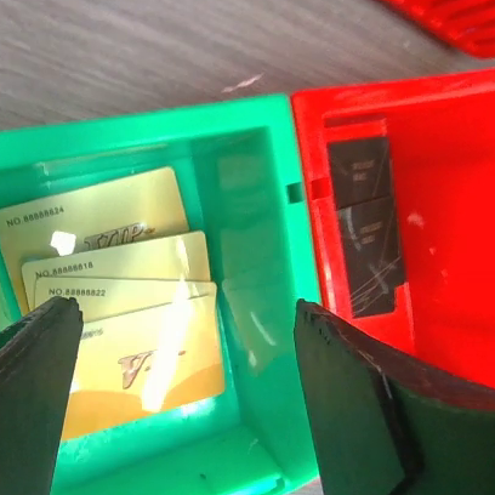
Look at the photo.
I need to line up with the pale credit card at (177, 256). How far sideways, in centimetres? Use signs: + is right.
=> -0.5
how far forward along the tool axis is the pale credit card at (177, 256) relative to the finger tips
Report lengths in centimetres.
=> 6.6
